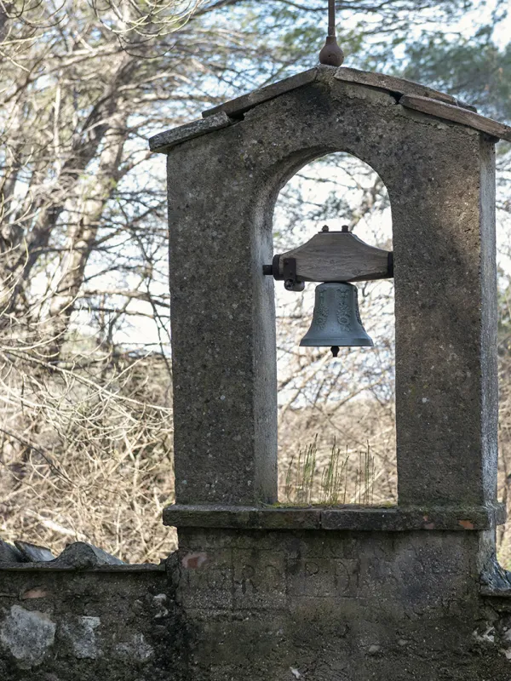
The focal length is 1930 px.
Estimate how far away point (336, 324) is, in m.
7.551
